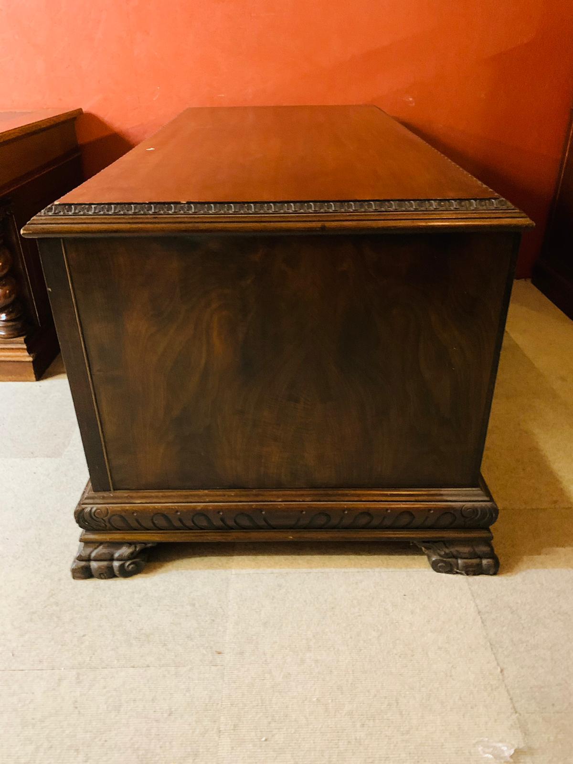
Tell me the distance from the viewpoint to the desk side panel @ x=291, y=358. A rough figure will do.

60 in.

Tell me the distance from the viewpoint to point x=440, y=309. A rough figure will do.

58 in.

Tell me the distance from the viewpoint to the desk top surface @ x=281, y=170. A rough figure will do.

64 in.

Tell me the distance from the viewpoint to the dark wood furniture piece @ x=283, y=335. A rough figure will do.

60 in.

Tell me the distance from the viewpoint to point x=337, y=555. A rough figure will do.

67 in.

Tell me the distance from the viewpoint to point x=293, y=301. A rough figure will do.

58 in.

